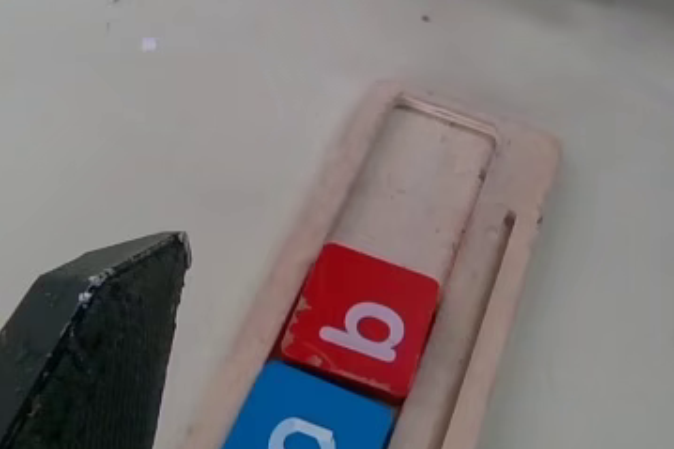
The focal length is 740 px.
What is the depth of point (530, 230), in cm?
19.9
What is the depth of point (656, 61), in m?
0.25
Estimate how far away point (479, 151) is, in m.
0.21
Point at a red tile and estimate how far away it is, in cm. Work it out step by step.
Position in the image: (361, 320)
Endpoints: (301, 297), (424, 344)
Apparent size = sqrt((424 - 301)^2 + (344 - 297)^2) = 132 px
Actual size: about 3.1 cm
Depth = focal length * actual size / apparent size = 740 * 3.1 / 132 = 17.4 cm
